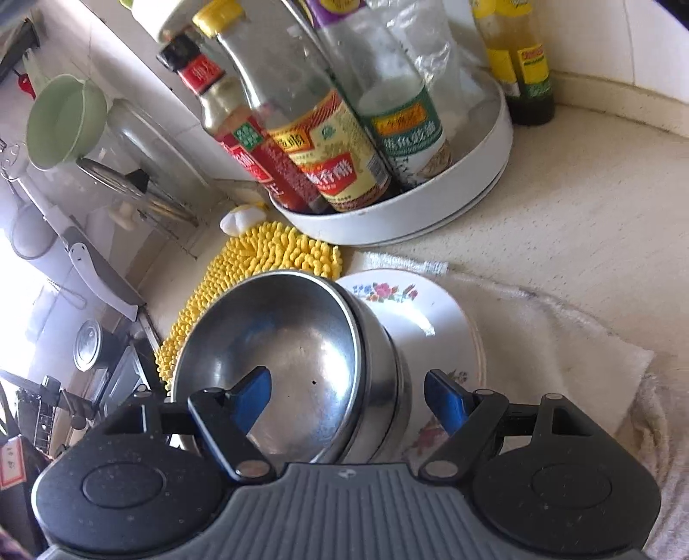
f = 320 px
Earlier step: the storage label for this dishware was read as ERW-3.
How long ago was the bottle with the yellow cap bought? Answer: I can't tell from the photo when that bottle was bought.
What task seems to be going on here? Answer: Picking up or placing metal bowls
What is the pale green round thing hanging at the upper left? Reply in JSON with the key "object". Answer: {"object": "basin"}
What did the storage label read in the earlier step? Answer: The storage label read ERW-3.
Pixel (x=394, y=399) is how far from the camera? Answer: 125 millimeters or so.
From the camera's point of view, is the white floral plate at (x=413, y=310) or pixel (x=565, y=384) farther away? Answer: That would be the white floral plate at (x=413, y=310).
